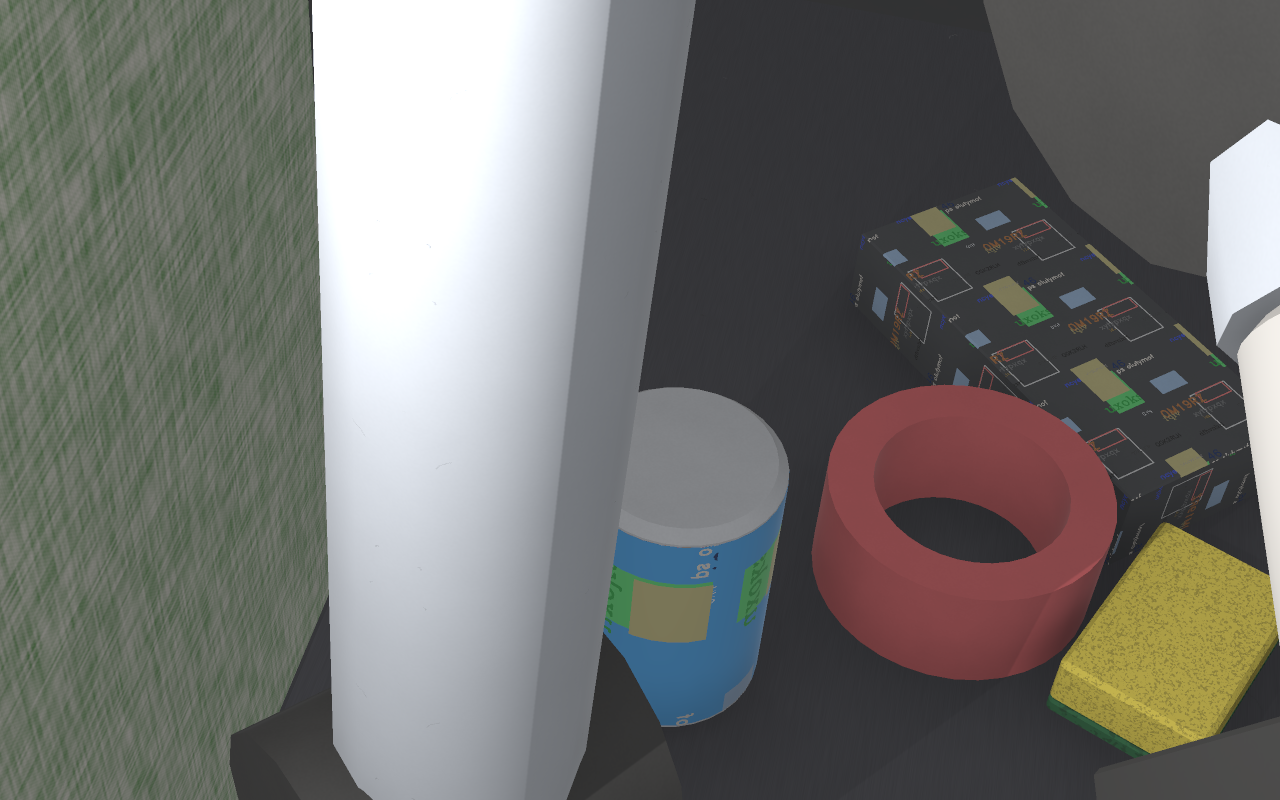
Of the two, pixel column 708, row 459 and the box seen at column 1063, row 349, which one is farther back?
=> the box seen at column 1063, row 349
pixel column 1074, row 71 or the can seen at column 695, row 550 nearer to camera
=> pixel column 1074, row 71
what is distance between the box seen at column 1063, row 349 and the sponge seen at column 1169, row 647
=> roughly 14.8 cm
